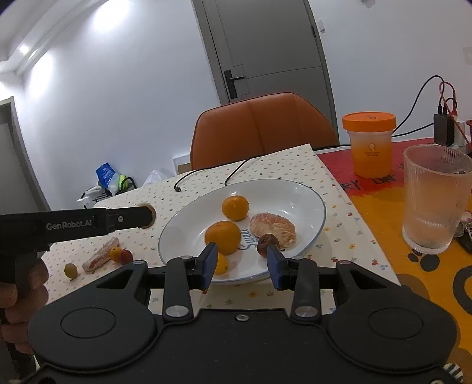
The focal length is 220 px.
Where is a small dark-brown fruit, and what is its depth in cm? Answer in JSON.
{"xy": [271, 237], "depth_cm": 23.3}
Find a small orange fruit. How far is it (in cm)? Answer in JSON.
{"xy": [235, 207], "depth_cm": 30.7}
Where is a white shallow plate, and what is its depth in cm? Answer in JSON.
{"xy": [292, 200], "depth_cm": 30.1}
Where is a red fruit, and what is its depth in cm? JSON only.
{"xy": [126, 252], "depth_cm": 28.9}
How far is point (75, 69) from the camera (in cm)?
143.6
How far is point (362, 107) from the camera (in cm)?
110.7
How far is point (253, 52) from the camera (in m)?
1.429
